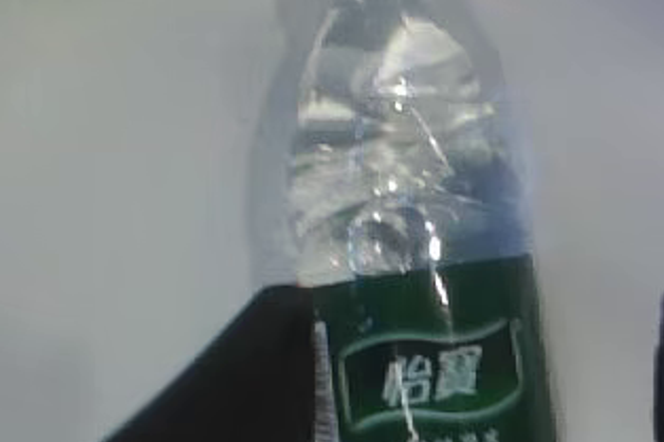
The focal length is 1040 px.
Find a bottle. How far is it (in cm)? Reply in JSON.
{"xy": [434, 415], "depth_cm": 23.4}
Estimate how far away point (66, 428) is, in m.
0.30
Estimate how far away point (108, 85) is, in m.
0.31
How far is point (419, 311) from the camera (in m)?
0.24
